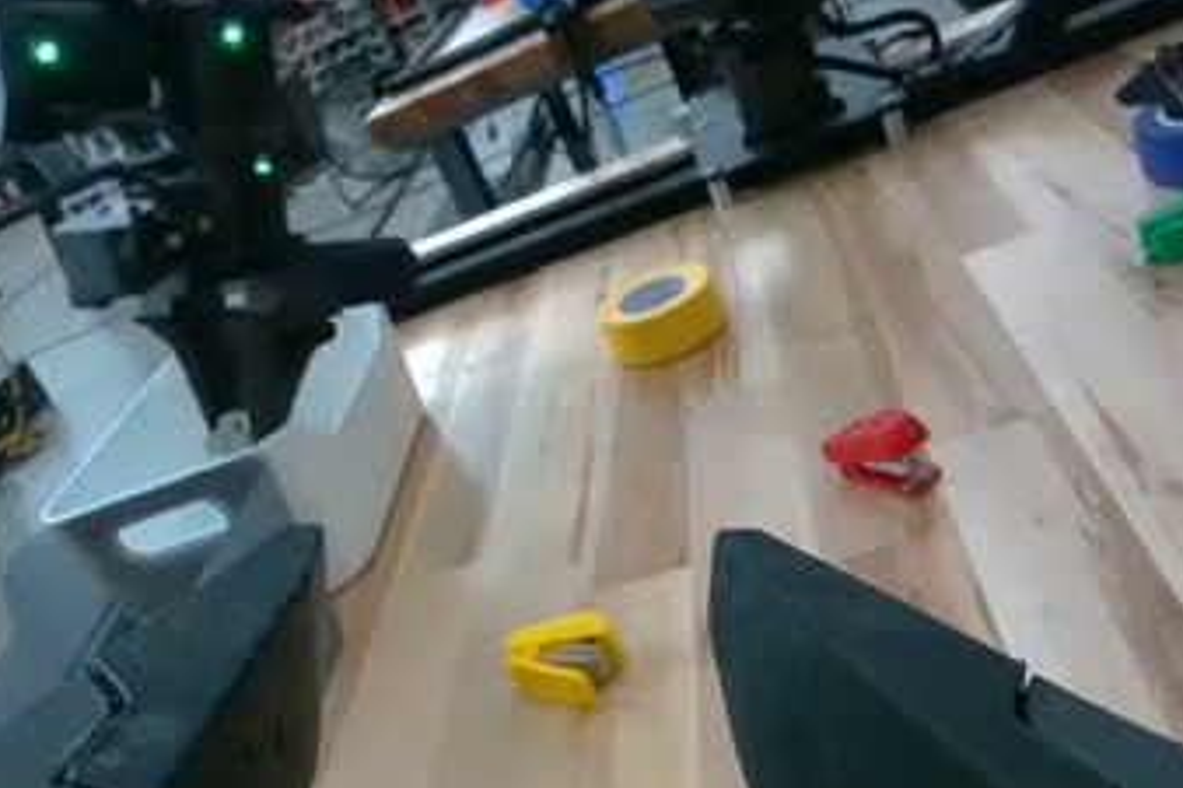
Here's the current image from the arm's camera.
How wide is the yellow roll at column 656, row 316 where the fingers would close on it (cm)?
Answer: 6.1
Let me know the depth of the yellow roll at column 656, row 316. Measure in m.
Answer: 0.562
